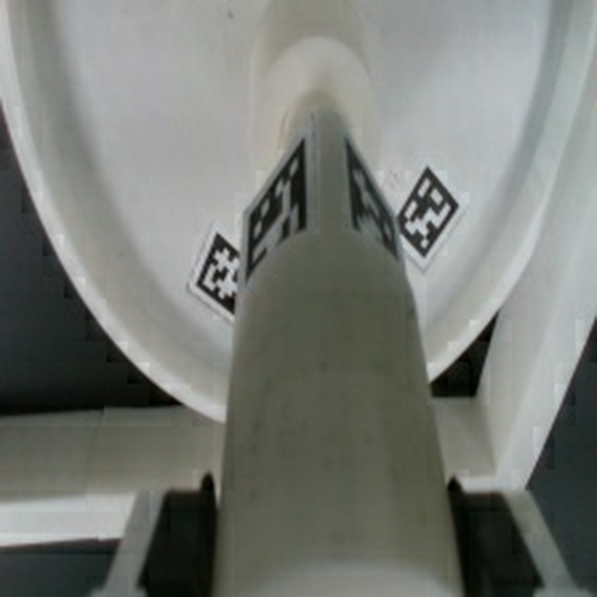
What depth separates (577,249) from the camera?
16.4 cm

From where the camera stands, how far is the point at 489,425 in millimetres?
223

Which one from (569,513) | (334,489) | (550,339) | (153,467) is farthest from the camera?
(569,513)

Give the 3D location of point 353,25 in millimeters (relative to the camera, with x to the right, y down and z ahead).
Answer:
(17, -51, 142)

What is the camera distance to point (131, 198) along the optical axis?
169 mm

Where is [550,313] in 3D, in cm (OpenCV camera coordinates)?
(10.4, 0.5, 17.8)

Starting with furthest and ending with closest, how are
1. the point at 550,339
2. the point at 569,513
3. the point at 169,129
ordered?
the point at 569,513 > the point at 550,339 > the point at 169,129

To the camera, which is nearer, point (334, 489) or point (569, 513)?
point (334, 489)

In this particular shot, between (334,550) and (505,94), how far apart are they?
0.461 feet

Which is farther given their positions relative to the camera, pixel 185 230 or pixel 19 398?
pixel 19 398

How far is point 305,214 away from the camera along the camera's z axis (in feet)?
0.29

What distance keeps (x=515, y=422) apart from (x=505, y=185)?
0.07 meters

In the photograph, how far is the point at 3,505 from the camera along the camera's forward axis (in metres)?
0.19

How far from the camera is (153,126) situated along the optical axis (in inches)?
6.20

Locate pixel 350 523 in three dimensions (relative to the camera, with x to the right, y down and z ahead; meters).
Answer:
(0.007, 0.020, 0.064)

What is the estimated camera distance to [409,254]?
19.2cm

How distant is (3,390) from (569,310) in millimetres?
260

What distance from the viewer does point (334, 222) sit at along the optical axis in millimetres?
88

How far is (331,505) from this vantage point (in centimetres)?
6.4

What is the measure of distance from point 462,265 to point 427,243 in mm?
18

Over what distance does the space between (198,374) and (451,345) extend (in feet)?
0.39

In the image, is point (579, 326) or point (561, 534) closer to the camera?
point (579, 326)
